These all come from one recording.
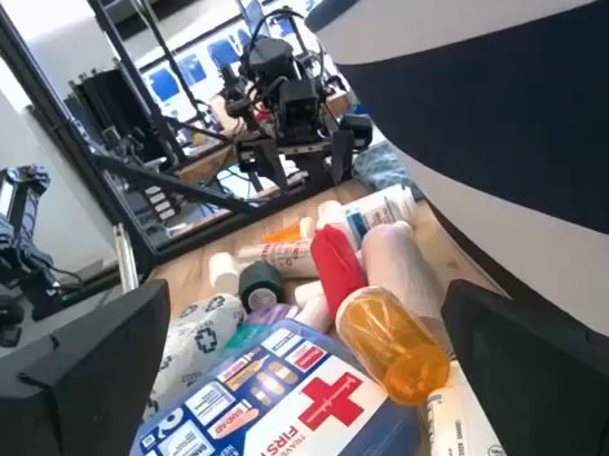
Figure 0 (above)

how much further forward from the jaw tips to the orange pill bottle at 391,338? Roughly 11.1 centimetres.
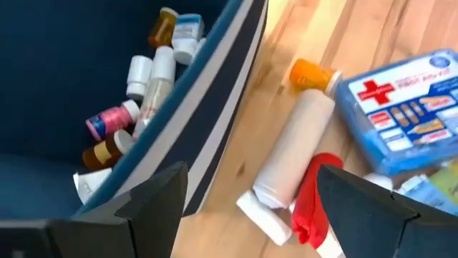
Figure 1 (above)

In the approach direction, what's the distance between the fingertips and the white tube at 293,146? Roughly 18.1 centimetres.
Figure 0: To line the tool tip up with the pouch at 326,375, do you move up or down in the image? Down.
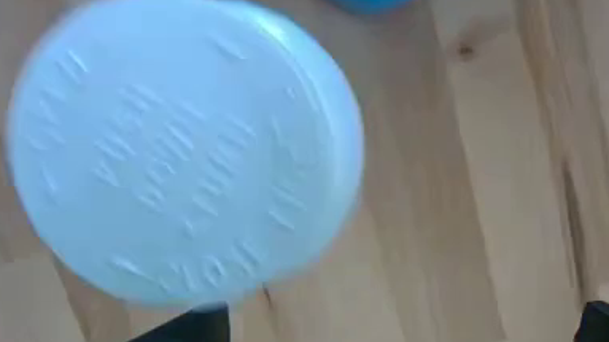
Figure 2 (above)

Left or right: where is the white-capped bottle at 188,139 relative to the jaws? Left.
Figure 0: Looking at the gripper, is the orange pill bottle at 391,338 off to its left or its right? Right.
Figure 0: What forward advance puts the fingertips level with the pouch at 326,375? Roughly 12.7 centimetres.
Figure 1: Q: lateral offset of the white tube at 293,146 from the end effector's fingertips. Right: 7.1 centimetres.
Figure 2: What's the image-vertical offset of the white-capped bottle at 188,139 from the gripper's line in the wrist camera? Up: 4.3 centimetres.
